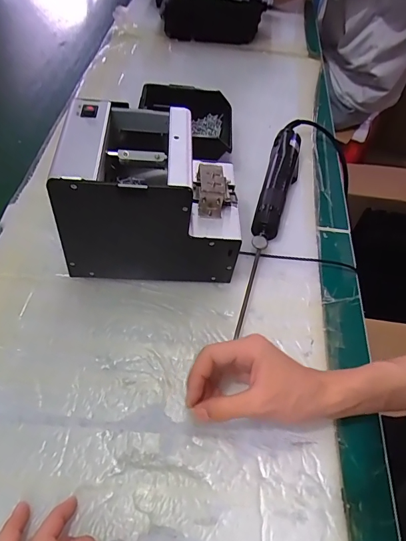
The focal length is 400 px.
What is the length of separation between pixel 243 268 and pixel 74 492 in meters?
0.281

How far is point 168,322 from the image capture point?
0.423m

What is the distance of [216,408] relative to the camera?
325 mm

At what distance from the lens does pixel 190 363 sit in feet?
1.310

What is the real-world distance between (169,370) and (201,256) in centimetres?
12.1

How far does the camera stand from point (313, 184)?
580 mm

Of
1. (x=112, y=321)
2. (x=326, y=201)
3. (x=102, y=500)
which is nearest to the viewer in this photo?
(x=102, y=500)

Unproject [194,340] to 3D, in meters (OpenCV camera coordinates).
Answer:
(-0.009, 0.073, 0.413)

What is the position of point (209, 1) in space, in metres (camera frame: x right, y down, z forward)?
(0.012, -0.509, 0.753)

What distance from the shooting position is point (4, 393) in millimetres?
366

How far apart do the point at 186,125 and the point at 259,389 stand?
0.258 m

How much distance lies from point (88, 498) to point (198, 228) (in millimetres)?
258

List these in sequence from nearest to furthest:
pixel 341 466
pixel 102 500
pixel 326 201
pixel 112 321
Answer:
pixel 102 500
pixel 341 466
pixel 112 321
pixel 326 201

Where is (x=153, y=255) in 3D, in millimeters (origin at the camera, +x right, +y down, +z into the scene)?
(-52, -16, 419)

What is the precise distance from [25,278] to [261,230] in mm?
279

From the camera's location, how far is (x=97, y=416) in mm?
360

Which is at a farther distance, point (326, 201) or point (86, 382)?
point (326, 201)

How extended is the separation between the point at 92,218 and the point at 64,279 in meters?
0.109

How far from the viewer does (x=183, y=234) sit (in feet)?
1.286

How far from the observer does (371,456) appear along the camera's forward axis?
36.3 centimetres

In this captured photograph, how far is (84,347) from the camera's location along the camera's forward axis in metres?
0.398

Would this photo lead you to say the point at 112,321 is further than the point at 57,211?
Yes

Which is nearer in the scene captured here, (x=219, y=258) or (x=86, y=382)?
(x=86, y=382)
